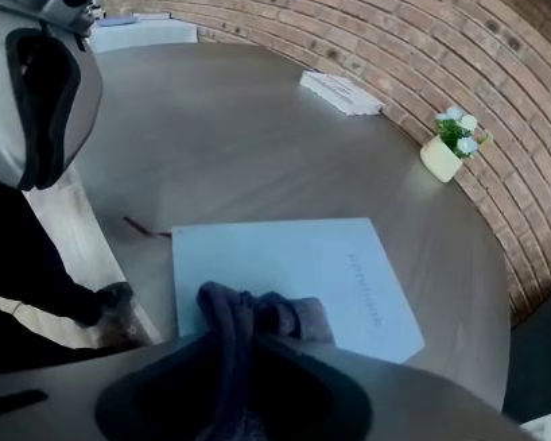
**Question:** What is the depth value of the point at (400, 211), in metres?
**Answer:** About 0.306m.

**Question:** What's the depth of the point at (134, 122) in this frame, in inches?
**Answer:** Depth: 8.6in.

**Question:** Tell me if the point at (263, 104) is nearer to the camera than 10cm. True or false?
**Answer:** False.

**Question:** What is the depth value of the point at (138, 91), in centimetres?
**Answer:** That's 26.7cm.

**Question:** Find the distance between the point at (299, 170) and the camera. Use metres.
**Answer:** The camera is 0.265m from the point at (299, 170).

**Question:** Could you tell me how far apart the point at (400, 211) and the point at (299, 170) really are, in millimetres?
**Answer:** I'd say 177mm.

